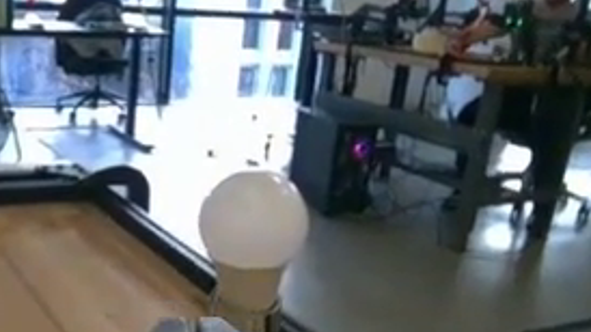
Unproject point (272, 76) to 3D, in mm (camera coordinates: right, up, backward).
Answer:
(-192, 648, -5312)

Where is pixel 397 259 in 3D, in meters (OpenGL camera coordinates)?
(0.429, -0.417, -3.223)

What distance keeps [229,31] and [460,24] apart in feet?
5.837

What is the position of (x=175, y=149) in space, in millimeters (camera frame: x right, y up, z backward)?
(-770, 105, -4471)

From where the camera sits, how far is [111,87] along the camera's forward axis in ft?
15.554

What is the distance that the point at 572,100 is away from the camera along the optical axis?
11.986 feet

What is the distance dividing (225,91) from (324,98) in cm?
145.7

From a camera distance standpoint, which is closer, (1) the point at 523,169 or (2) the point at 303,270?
(2) the point at 303,270

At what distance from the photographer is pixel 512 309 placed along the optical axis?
285.5 cm

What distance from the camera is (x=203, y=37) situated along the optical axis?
503.8cm

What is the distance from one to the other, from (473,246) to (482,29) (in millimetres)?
1016

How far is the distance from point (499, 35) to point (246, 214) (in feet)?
11.290

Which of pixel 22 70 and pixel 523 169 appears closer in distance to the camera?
pixel 523 169

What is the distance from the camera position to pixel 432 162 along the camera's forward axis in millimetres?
3910

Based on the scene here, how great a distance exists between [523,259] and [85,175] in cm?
293.8

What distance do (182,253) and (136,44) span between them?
13.903 ft

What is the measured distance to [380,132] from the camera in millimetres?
3842

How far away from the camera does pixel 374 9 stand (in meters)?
4.104

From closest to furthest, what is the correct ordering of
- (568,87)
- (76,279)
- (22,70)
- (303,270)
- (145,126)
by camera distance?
1. (76,279)
2. (303,270)
3. (568,87)
4. (22,70)
5. (145,126)

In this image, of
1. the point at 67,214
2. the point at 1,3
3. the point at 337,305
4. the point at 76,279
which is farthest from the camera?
the point at 1,3

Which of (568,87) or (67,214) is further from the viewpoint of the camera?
(568,87)

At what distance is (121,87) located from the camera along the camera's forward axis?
477.8 centimetres

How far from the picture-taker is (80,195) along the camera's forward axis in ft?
2.578
